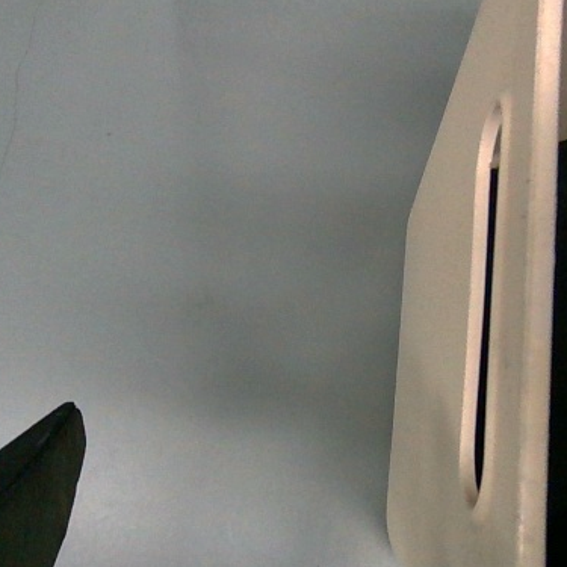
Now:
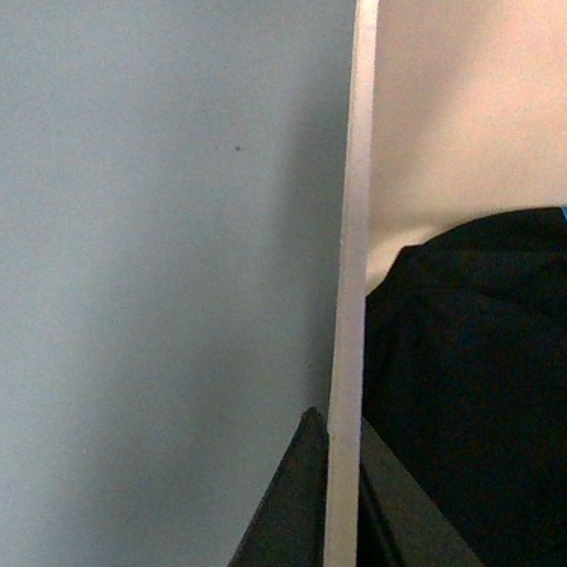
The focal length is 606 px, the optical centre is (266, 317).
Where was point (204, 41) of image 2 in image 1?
[373, 216]
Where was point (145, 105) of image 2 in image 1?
[307, 308]
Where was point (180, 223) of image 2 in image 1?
[364, 470]
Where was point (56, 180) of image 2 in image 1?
[206, 414]
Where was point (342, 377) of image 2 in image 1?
moved
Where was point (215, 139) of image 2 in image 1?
[398, 355]
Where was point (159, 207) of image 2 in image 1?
[336, 450]
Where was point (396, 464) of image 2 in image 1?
on the gripper
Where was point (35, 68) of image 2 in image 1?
[166, 261]
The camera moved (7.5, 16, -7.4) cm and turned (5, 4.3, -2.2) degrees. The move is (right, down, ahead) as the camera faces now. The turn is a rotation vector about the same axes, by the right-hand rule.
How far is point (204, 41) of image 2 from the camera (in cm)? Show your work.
In image 1: (373, 216)
Lens distortion: small
With the camera's turn undone = (373, 216) rotated by (-5, -4.3, 2.2) degrees = (328, 274)
Parallax in y = 274 - 41 = 233 px
Pixels from centre = 274 - 317 = -43 px
Depth = (focal length × move down - pixels from centre × move ahead) / parallax = (606 × 16 - (-43) × (-7.4)) / 233 = (9696 - 318.2) / 233 = 9377.8 / 233 = 40.2 cm
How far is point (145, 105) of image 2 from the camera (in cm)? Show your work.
In image 1: (307, 308)
Lens distortion: small
With the camera's turn undone = (307, 308) rotated by (-5, -4.3, 2.2) degrees = (261, 362)
Parallax in y = 362 - 105 = 257 px
Pixels from centre = 362 - 317 = 45 px
Depth = (focal length × move down - pixels from centre × move ahead) / parallax = (606 × 16 - 45 × (-7.4)) / 257 = (9696 - (-333)) / 257 = 10029 / 257 = 39.0 cm
